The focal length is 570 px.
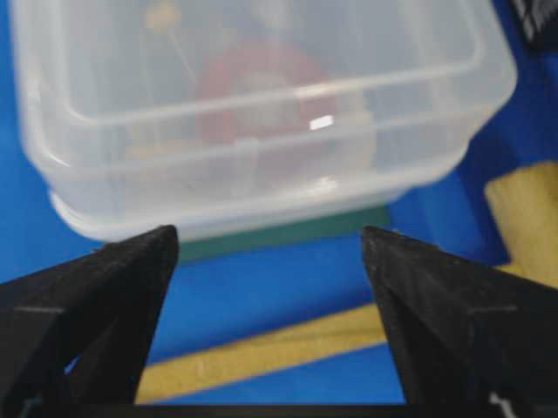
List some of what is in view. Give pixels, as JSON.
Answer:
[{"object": "box", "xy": [262, 114]}]

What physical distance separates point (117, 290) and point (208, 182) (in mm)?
135

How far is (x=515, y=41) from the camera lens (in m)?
0.373

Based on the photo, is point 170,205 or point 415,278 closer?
point 415,278

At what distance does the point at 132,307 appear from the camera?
13.0 cm

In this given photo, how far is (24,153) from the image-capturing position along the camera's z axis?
34.6cm

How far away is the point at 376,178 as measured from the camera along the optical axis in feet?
0.934

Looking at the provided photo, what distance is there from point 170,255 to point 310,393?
0.189 metres

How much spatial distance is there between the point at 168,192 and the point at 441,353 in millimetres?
158

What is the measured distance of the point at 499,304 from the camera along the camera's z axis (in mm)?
92

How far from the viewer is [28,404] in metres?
0.085

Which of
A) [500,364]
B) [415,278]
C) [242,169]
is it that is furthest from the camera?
[242,169]

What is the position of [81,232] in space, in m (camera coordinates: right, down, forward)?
(-0.086, 0.007, 0.252)

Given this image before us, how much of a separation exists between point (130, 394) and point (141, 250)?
3.3 centimetres

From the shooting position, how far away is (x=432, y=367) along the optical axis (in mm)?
120

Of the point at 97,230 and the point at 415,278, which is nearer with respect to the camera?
the point at 415,278

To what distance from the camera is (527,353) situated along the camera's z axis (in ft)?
0.257

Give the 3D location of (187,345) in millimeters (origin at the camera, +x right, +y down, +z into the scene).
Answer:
(-50, 73, 321)
